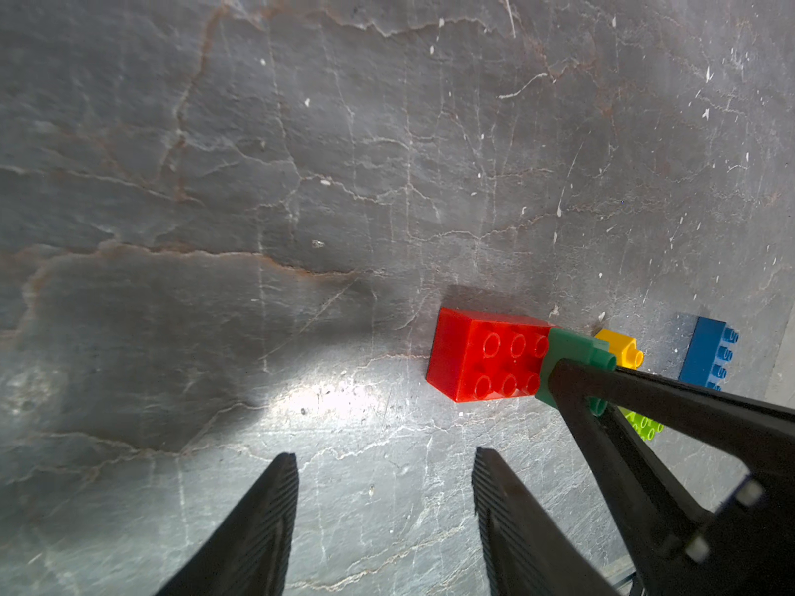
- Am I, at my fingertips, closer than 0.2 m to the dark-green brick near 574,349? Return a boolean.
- True
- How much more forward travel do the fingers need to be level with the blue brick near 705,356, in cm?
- About 18 cm along the axis.
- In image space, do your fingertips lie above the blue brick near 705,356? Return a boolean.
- False.
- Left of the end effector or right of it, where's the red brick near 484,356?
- The red brick near 484,356? right.
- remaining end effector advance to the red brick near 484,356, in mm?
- Roughly 46 mm ahead of the tips.
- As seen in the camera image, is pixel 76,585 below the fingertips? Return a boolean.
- True.
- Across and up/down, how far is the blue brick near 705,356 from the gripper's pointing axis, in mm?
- Move the gripper 286 mm to the right and 98 mm down.
